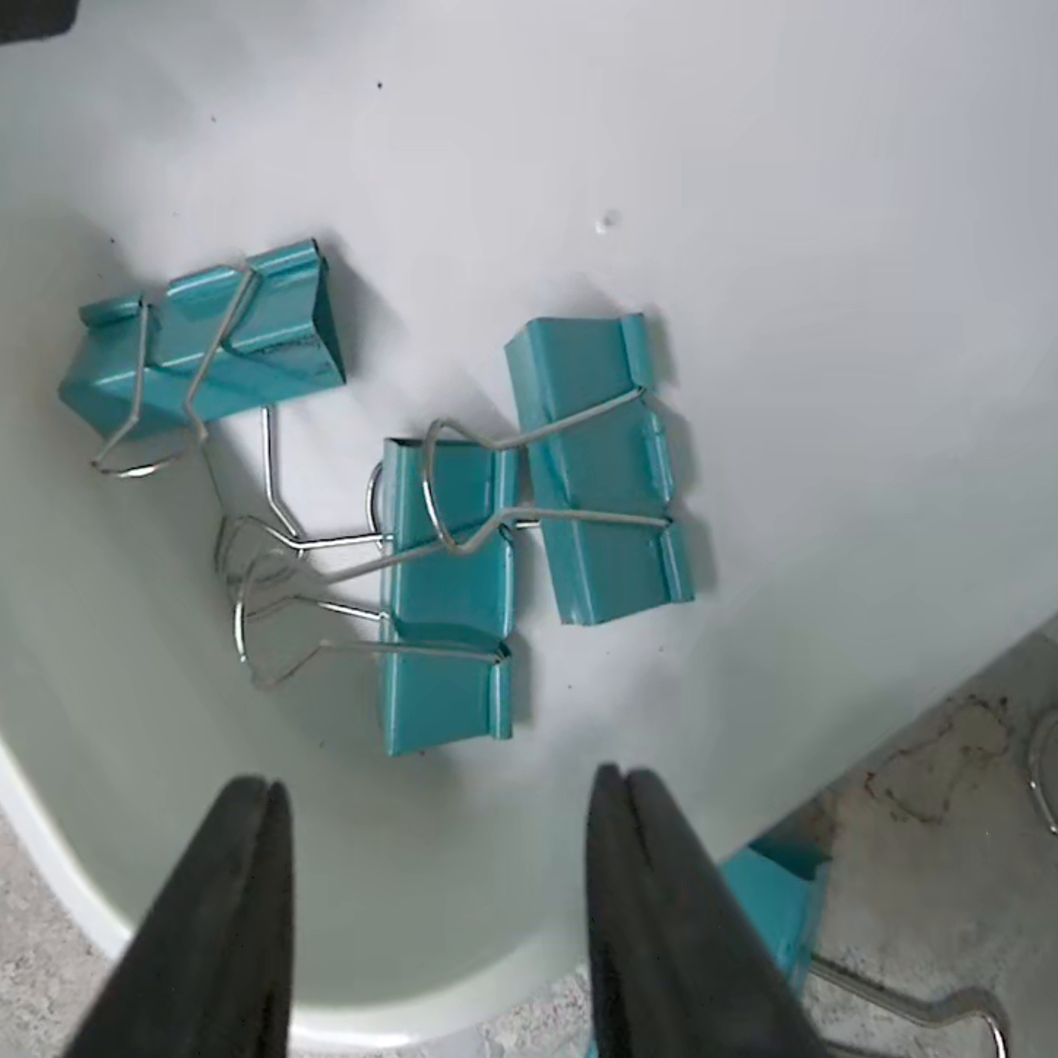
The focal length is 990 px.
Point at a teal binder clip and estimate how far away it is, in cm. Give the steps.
Location: (444, 596)
Opposite edges: (383, 597), (513, 601)
Span in the image = sqrt((513 - 383)**2 + (601 - 597)**2) = 130 px
Actual span ~ 2.4 cm
Depth = focal length * actual span / span in the image = 990 * 2.4 / 130 = 18.3 cm
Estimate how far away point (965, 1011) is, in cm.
16.8
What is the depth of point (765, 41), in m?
0.197
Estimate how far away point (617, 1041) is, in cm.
7.4
